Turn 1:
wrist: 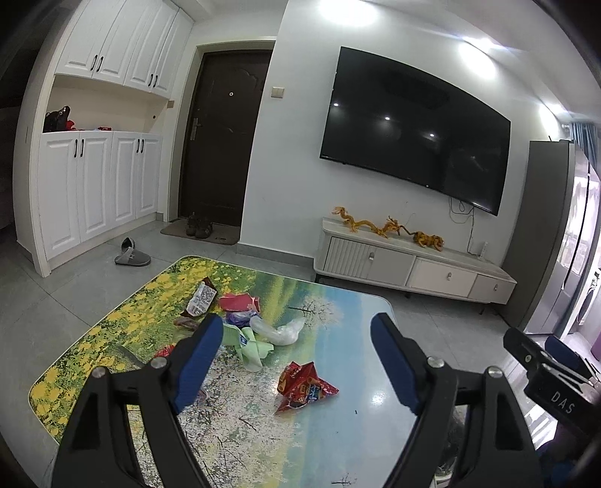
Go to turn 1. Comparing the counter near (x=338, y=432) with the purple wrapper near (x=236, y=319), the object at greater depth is the purple wrapper.
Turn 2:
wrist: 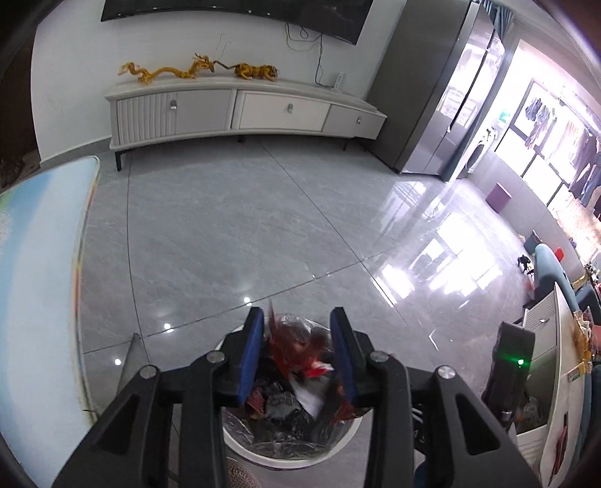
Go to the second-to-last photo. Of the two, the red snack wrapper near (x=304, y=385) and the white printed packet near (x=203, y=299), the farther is the white printed packet.
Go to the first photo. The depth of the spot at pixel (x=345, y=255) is 138.8 cm.
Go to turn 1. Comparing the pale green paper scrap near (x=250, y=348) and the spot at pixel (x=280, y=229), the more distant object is the spot at pixel (x=280, y=229).
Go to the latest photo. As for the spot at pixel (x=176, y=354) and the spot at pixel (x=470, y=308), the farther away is the spot at pixel (x=470, y=308).
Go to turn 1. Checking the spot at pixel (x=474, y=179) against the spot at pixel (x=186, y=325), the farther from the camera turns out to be the spot at pixel (x=474, y=179).
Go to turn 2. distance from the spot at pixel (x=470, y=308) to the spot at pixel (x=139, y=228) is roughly 153.3 cm
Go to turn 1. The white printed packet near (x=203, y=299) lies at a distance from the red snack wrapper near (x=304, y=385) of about 25.5 cm.
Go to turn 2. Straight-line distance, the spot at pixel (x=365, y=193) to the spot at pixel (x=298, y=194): 44.4 cm.
